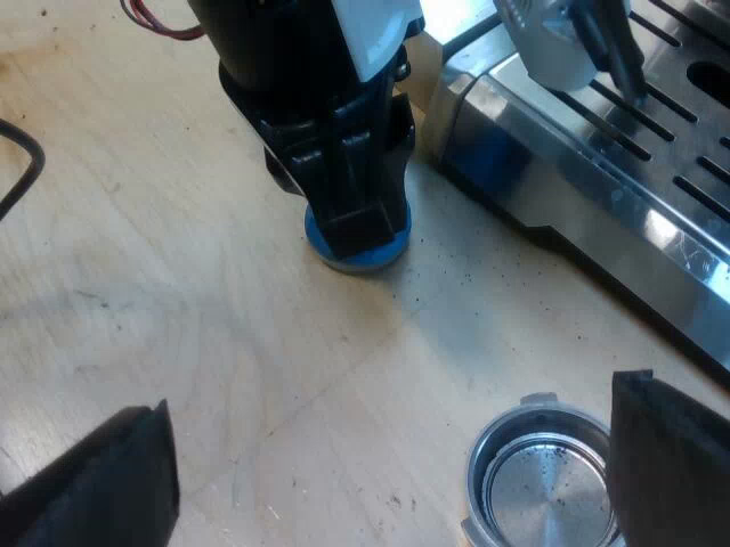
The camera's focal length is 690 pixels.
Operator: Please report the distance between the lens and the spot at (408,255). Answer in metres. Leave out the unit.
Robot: 0.334
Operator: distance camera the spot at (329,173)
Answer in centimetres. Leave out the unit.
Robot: 22.3
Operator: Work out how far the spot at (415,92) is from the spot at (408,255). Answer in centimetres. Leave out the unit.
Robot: 9.6
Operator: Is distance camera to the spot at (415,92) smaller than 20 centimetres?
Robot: No
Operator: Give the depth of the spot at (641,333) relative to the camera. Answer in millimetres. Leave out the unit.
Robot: 312
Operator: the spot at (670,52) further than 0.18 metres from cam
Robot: Yes
